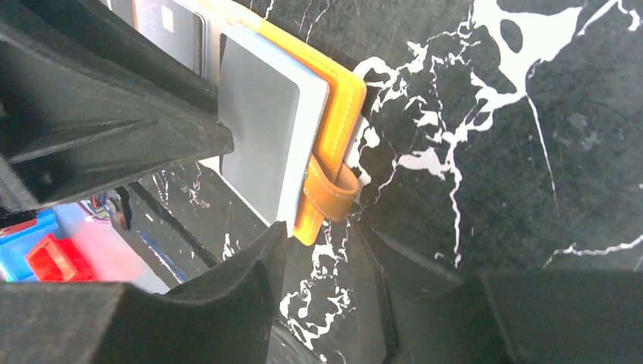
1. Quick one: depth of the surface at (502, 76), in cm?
about 9.8 centimeters
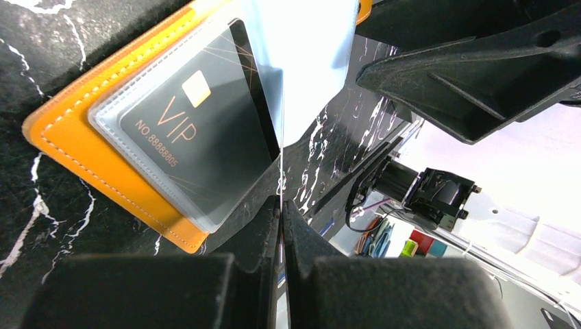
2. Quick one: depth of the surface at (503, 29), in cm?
about 17.0 centimeters
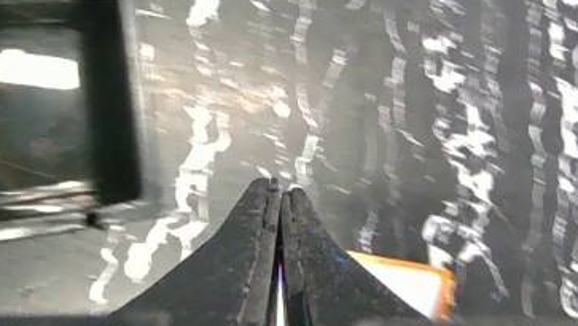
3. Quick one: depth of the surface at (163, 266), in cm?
about 42.2 centimeters
